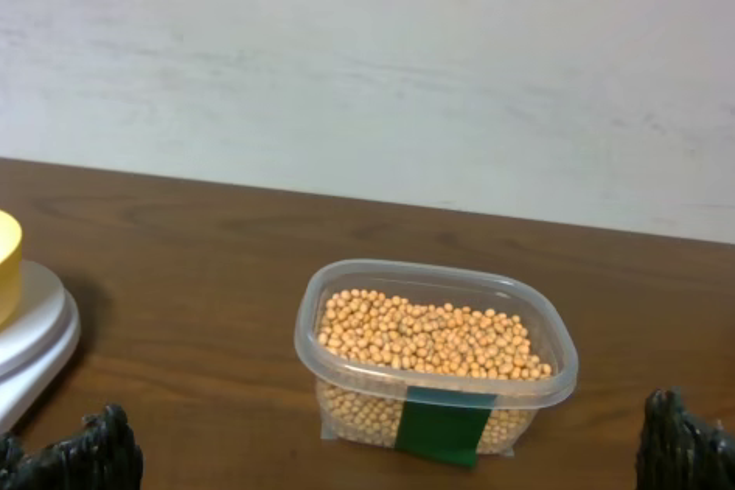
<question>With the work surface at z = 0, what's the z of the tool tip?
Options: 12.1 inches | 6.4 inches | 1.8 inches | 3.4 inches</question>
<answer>6.4 inches</answer>
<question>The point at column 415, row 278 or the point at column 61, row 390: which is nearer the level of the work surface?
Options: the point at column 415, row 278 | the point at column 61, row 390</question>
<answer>the point at column 61, row 390</answer>
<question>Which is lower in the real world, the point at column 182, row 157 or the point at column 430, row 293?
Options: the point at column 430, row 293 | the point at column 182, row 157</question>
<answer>the point at column 182, row 157</answer>
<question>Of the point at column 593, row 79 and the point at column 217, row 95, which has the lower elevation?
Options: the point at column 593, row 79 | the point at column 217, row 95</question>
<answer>the point at column 217, row 95</answer>
